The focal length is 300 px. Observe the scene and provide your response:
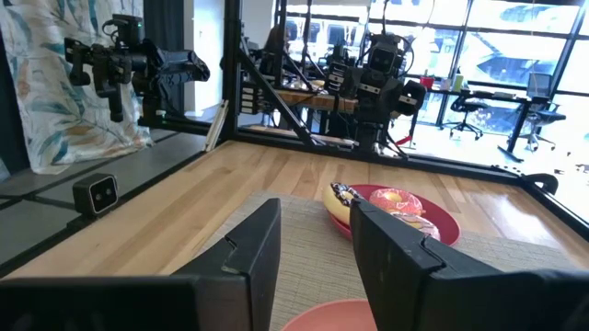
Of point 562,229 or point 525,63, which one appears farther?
point 525,63

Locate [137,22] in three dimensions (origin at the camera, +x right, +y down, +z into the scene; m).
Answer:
(-0.391, -0.360, 0.745)

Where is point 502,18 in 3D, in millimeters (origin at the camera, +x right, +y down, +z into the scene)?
(2356, -1656, 3333)

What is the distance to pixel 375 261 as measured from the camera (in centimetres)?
8.3

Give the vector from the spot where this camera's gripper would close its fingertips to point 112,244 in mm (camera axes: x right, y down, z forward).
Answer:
(-233, 78, 256)

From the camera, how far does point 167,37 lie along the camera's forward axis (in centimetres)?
336.0

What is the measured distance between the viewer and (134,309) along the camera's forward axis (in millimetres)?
33

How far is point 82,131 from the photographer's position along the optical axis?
2.294 m

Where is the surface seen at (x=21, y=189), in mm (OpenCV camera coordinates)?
(-1744, 156, 1899)

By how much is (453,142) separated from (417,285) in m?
3.783

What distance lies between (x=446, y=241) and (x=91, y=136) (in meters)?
2.692

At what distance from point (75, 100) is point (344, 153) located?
7.678 ft

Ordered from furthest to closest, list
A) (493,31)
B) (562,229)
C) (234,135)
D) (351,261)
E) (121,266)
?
1. (493,31)
2. (234,135)
3. (562,229)
4. (351,261)
5. (121,266)

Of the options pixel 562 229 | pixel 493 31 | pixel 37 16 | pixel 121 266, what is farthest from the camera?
pixel 493 31

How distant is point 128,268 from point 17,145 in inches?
89.53

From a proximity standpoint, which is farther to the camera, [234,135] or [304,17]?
[304,17]

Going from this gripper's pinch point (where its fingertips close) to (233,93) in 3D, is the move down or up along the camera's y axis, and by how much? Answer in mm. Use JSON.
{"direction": "up", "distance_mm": 203}

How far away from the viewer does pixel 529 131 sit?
3.454 m

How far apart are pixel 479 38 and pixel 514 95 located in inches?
30.46

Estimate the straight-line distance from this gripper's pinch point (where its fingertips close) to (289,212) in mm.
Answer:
372

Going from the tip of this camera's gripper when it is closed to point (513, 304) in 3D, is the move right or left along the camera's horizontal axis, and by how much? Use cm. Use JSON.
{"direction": "right", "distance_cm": 1.8}

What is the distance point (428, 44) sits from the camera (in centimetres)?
357.8

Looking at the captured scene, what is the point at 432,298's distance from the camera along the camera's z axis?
5.7 centimetres

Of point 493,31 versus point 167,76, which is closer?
point 167,76

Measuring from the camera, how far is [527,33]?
3.304 m

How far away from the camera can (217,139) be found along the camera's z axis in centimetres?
79.0

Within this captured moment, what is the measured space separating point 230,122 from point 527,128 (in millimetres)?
3961
